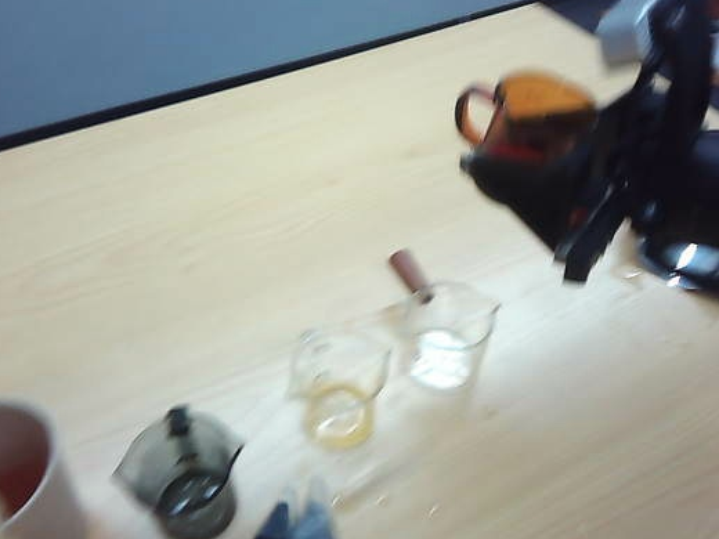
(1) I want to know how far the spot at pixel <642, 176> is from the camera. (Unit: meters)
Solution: Approximately 0.308 m.
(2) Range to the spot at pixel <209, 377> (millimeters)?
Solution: Approximately 448 mm.
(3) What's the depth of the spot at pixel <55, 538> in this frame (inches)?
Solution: About 13.0 in.
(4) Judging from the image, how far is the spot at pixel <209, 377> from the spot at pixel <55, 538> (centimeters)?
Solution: It's about 14.4 cm.
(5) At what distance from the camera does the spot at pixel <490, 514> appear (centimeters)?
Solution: Estimated at 39.0 cm.
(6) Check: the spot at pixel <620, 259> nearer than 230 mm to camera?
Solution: No
